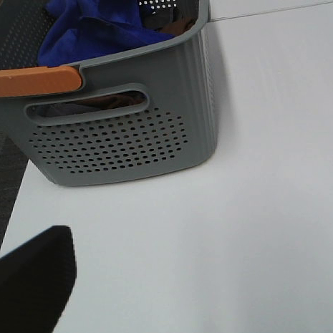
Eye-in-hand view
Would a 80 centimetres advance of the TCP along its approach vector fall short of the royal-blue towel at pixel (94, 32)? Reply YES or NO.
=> NO.
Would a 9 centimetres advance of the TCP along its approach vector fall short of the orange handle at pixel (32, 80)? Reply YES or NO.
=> YES.
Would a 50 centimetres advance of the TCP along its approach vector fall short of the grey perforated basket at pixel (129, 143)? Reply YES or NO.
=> NO.
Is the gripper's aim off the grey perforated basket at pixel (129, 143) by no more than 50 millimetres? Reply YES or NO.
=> NO.
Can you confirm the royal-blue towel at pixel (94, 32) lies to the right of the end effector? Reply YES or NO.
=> NO.
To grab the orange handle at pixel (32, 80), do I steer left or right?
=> I'm going with left.
